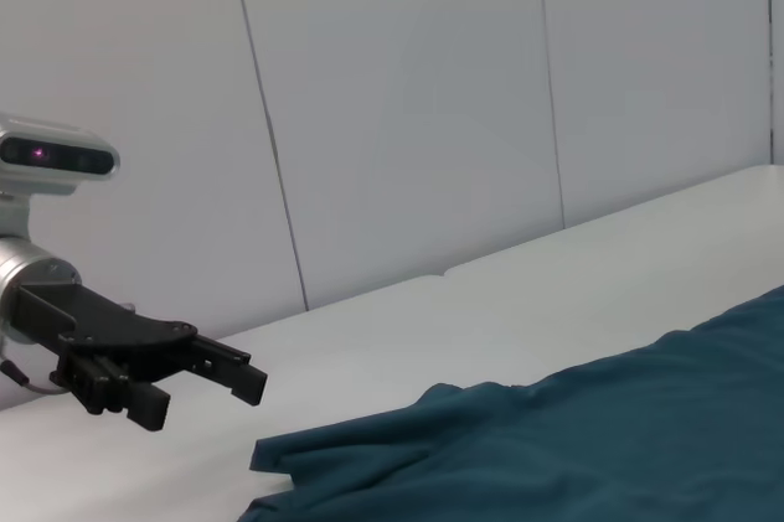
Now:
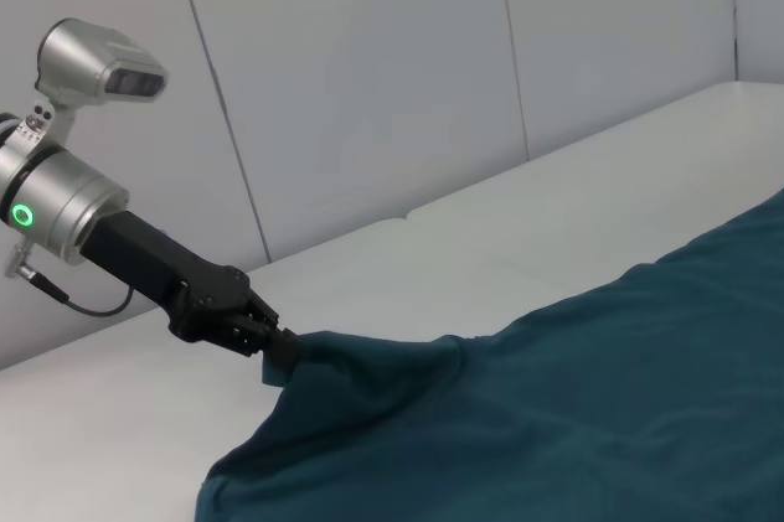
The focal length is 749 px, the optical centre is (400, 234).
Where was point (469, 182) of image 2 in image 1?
[505, 246]
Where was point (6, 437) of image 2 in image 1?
[48, 458]
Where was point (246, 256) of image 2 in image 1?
[283, 304]
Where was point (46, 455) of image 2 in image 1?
[86, 477]
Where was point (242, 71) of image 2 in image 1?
[298, 125]
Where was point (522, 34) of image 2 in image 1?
[564, 107]
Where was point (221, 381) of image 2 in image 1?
[258, 417]
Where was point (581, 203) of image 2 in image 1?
[616, 271]
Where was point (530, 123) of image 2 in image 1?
[567, 193]
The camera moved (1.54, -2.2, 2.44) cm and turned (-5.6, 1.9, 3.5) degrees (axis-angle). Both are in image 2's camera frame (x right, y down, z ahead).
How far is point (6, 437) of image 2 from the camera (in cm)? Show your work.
Match in image 1: (48, 458)
Lens distortion: small
With the camera's turn undone = (48, 458) rotated by (5.6, -1.9, -3.5) degrees = (39, 405)
Parallax in x = 39 - 6 = 33 px
Pixels from centre = 39 - 400 = -361 px
Depth = (focal length * move right - pixels from centre * move ahead) / parallax = (749 * 1.54 - (-361) * 2.44) / 33 = (1153.46 - (-880.84)) / 33 = 2034.3 / 33 = 61.6 cm
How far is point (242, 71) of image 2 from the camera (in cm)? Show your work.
Match in image 1: (298, 125)
Lens distortion: small
With the camera's turn undone = (298, 125) rotated by (5.6, -1.9, -3.5) degrees = (261, 56)
Parallax in x = 261 - 242 = 19 px
Pixels from centre = 261 - 400 = -139 px
Depth = (focal length * move right - pixels from centre * move ahead) / parallax = (749 * 1.54 - (-139) * 2.44) / 19 = (1153.46 - (-339.16)) / 19 = 1492.62 / 19 = 78.6 cm
